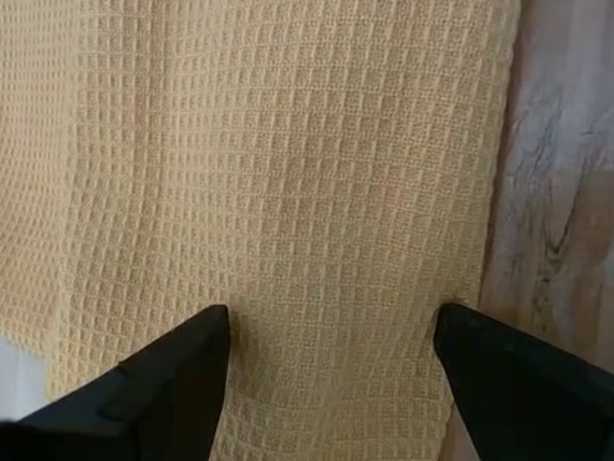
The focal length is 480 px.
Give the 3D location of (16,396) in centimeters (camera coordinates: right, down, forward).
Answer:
(-13.2, 7.6, 20.9)

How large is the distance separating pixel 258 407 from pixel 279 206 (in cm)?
4.8

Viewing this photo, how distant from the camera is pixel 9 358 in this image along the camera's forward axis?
21.2 cm

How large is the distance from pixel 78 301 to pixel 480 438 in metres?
0.108

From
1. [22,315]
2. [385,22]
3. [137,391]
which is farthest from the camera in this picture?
[22,315]

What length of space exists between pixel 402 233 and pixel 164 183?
2.53 inches

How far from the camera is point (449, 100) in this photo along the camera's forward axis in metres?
0.104

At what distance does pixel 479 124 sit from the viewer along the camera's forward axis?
10.4 centimetres

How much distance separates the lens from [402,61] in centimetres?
10.4

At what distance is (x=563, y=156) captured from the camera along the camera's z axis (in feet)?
0.343

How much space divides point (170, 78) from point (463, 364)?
0.100 meters

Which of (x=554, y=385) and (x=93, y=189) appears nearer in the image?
(x=554, y=385)

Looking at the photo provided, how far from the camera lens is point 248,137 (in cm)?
11.1

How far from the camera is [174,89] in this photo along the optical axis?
0.412 ft

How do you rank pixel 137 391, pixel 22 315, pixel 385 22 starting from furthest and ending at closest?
pixel 22 315
pixel 385 22
pixel 137 391

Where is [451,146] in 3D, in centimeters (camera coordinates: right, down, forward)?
(3.1, -1.8, 10.4)

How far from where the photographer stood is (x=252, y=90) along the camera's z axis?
11.1cm

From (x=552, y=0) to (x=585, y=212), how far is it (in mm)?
46

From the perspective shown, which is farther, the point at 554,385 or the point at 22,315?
the point at 22,315

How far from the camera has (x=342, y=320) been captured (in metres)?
0.108

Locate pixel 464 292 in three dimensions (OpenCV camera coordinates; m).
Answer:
(0.036, 0.014, 0.110)

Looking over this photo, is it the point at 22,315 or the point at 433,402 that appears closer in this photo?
the point at 433,402
